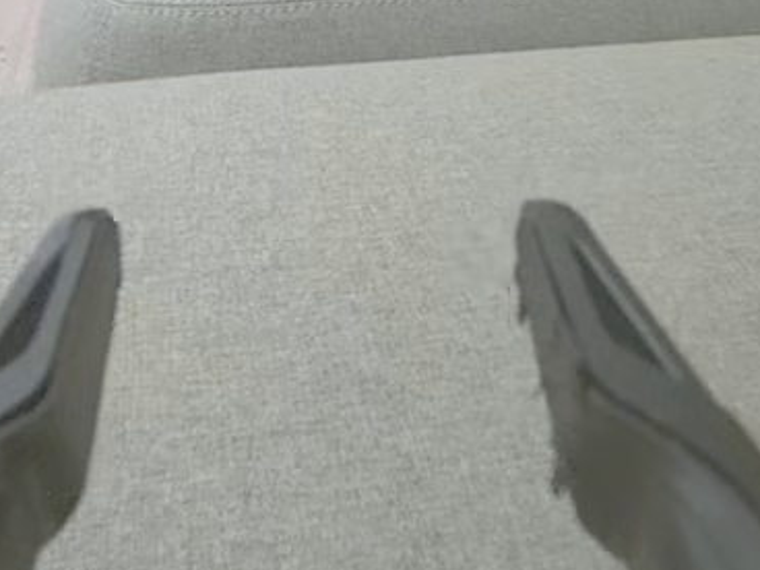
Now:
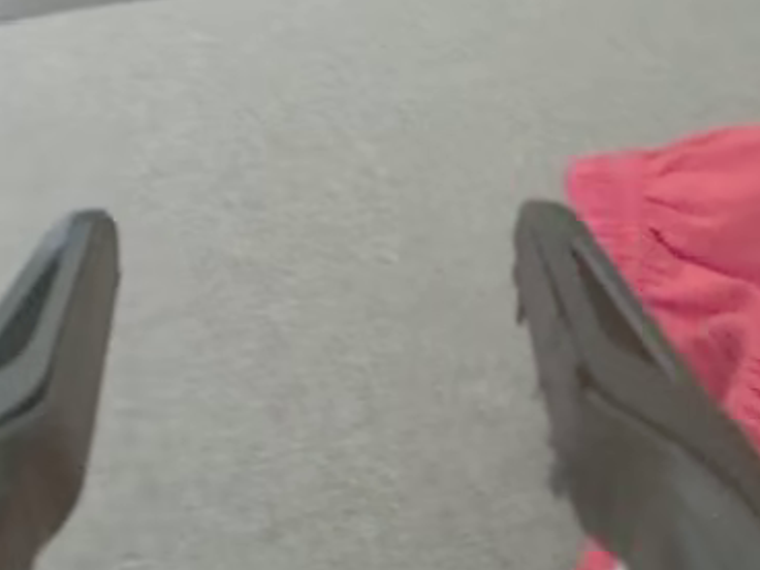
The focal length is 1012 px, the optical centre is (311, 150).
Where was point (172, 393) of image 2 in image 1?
[289, 524]
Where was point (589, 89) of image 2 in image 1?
[751, 213]
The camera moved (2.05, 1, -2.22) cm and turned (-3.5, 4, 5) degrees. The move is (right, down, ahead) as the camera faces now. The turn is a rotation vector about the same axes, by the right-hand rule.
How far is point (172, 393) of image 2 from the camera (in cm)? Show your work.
Match in image 1: (289, 524)
Lens distortion: small
Without the rotation = (289, 524) rotated by (3.5, -4, -5) degrees = (249, 460)
Disparity in x = 249 - 172 = 77 px
Pixels from centre = 249 - 311 = -62 px
Depth = (focal length * move right - pixels from centre * move ahead) / disparity = (1012 * 2.05 - (-62) * (-2.22)) / 77 = (2074.6 - 137.64) / 77 = 1936.96 / 77 = 25.2 cm
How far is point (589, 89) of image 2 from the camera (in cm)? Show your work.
Match in image 1: (751, 213)
Lens distortion: small
Without the rotation = (751, 213) rotated by (3.5, -4, -5) degrees = (670, 116)
Disparity in x = 670 - 589 = 81 px
Pixels from centre = 670 - 311 = 359 px
Depth = (focal length * move right - pixels from centre * move ahead) / disparity = (1012 * 2.05 - 359 * (-2.22)) / 81 = (2074.6 - (-796.98)) / 81 = 2871.58 / 81 = 35.5 cm
